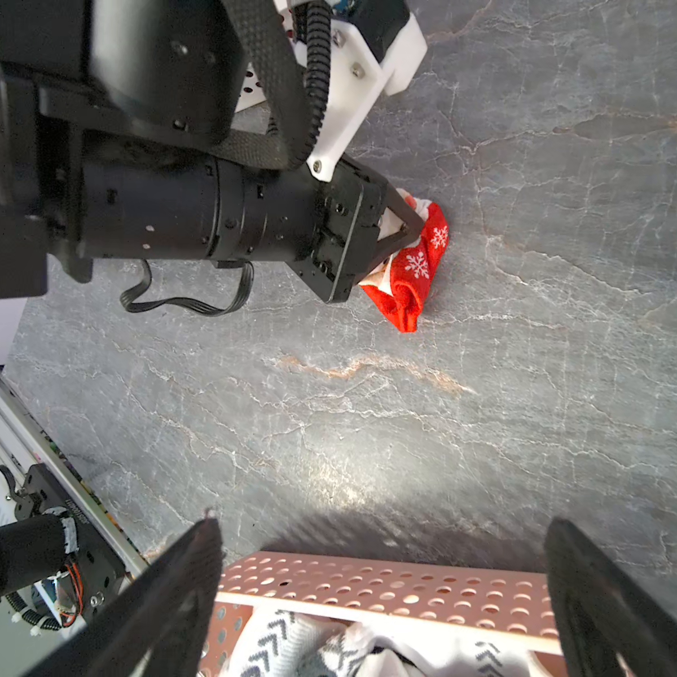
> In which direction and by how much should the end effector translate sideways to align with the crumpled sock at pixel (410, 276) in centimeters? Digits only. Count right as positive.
2
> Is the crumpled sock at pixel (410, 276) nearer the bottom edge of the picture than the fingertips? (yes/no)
no
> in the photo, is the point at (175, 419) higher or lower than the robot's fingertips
higher
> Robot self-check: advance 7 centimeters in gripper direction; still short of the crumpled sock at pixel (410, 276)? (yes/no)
yes
